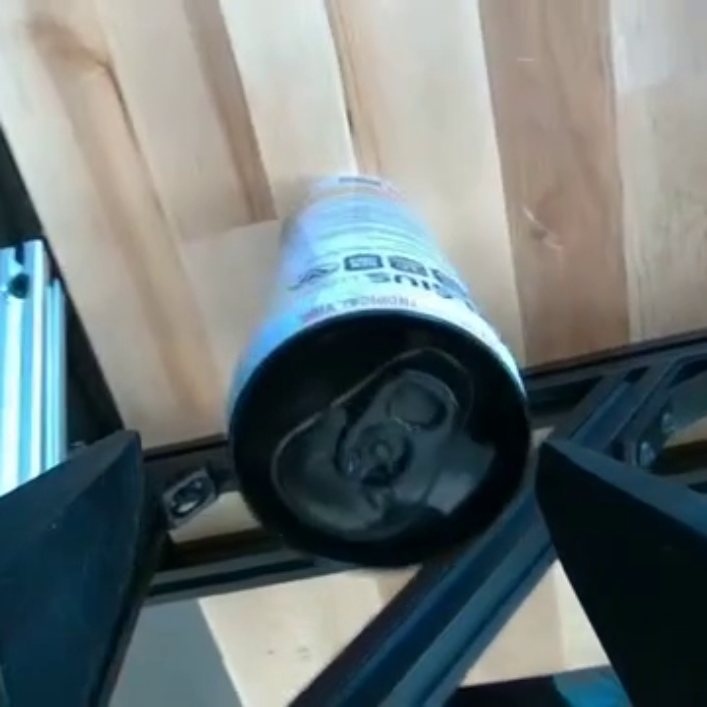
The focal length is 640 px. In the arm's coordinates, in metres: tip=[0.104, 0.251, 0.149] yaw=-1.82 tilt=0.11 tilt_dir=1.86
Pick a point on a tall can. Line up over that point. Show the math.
Tall can: at (381, 433)
Spot straight below the gripper: (357, 442)
Offset right in the image ≈ 0.005 m
Offset up in the image ≈ 0.002 m
Image right, in the arm's axes = (cos(yaw), sin(yaw)) = (cos(-1.82), sin(-1.82)) = (-0.247, -0.969)
Image up, in the arm's axes = (-sin(yaw), cos(yaw)) = (0.969, -0.247)
Move = offset right * image right + offset up * image up = 0.005 * (-0.247, -0.969) + 0.002 * (0.969, -0.247) = (0.001, -0.005) m
Target = tip + move = (0.104, 0.251) + (0.001, -0.005) = (0.105, 0.246) m
Length of the move = sqrt(0.001^2 + (-0.005)^2) = 0.005 m
Lined up to begin with (within 0.02 m)? 0.005 < 0.02, so yes
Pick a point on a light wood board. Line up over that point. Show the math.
Light wood board: at (639, 148)
Spot straight below the gripper: (357, 442)
Offset right in the image ≈ 0.103 m
Offset up in the image ≈ 0.036 m
Image right, in the arm's axes = (cos(yaw), sin(yaw)) = (cos(-1.82), sin(-1.82)) = (-0.247, -0.969)
Image up, in the arm's axes = (-sin(yaw), cos(yaw)) = (0.969, -0.247)
Move = offset right * image right + offset up * image up = 0.103 * (-0.247, -0.969) + 0.036 * (0.969, -0.247) = (0.009, -0.109) m
Target = tip + move = (0.104, 0.251) + (0.009, -0.109) = (0.113, 0.142) m
Length of the move = sqrt(0.009^2 + (-0.109)^2) = 0.109 m
Lined up to begin with (within 0.02 m)? 0.109 >= 0.02, so no
